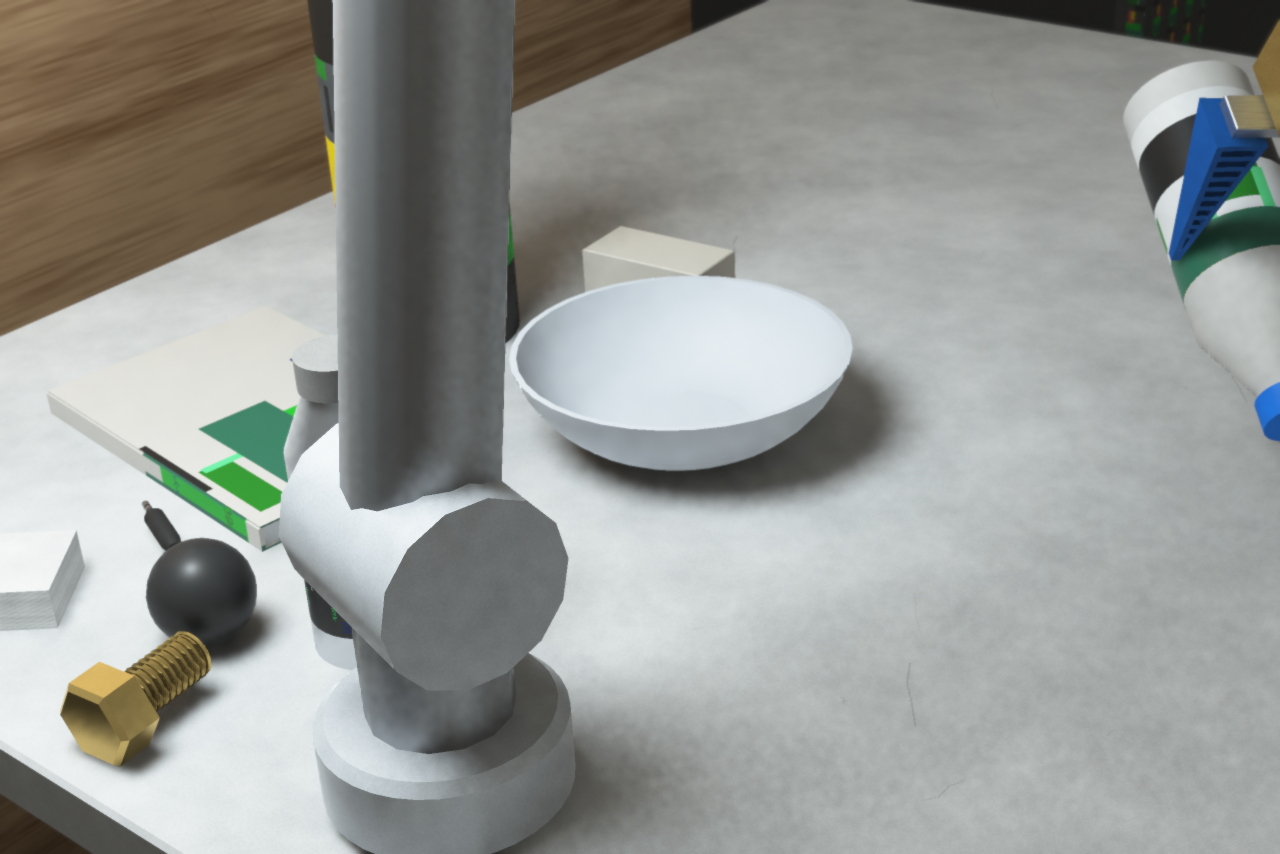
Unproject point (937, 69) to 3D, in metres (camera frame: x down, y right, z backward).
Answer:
(-0.252, 0.209, -1.311)

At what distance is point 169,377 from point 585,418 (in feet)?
0.799

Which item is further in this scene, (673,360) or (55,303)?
(55,303)

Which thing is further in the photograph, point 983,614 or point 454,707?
point 983,614

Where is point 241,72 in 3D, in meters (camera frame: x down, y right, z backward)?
(-0.237, -0.266, -1.245)

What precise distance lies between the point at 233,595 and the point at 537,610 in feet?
0.567

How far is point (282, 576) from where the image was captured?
78.0 cm

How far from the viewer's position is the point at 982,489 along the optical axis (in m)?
0.814

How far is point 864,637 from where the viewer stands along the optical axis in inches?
28.45

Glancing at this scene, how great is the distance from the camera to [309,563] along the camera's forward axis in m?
0.602

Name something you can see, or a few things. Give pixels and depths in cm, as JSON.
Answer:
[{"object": "ball", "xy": [201, 590], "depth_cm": 71.3}, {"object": "plug", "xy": [160, 526], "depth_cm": 80.3}]

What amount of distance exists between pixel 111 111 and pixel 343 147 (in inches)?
27.17

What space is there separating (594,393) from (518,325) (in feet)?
0.338

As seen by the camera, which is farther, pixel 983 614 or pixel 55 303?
pixel 55 303

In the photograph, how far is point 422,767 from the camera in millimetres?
612

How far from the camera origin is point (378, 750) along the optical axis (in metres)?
0.621

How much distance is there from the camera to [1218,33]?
3668 mm

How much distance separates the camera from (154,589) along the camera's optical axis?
71.9 centimetres
